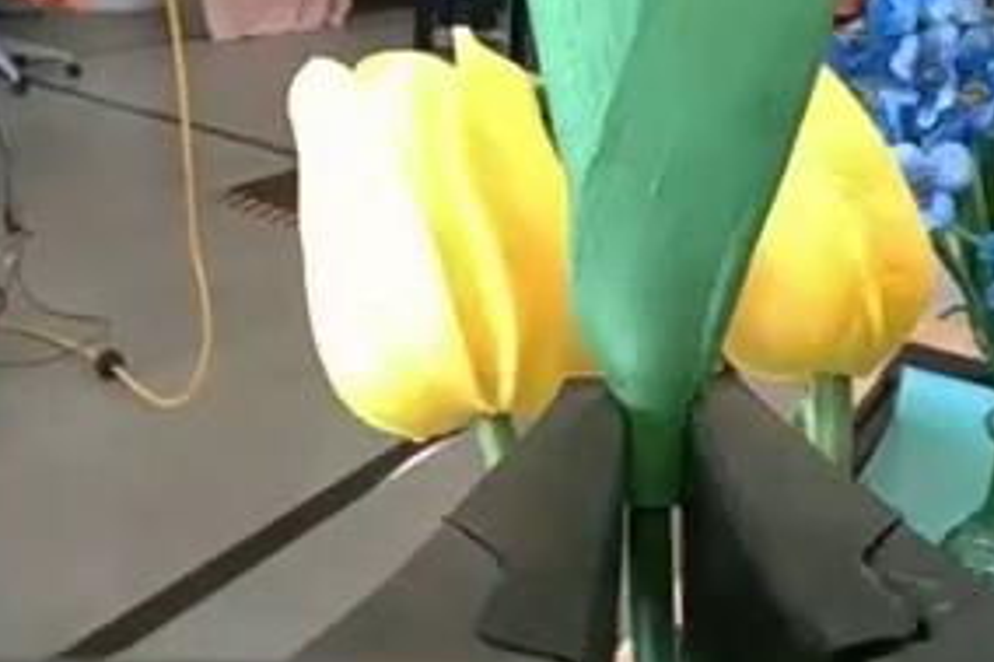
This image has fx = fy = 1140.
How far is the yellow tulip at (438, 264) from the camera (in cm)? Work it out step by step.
Real size ≈ 4.3 cm
Endpoints: (415, 55), (457, 427)
Size in pixels = √((457 − 415)² + (427 − 55)²) = 374 px
Depth = focal length × real size / size in pixels = 1140 × 4.3 / 374 = 13.1 cm
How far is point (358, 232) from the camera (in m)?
0.129
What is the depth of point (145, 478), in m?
2.169
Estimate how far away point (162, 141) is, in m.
4.153
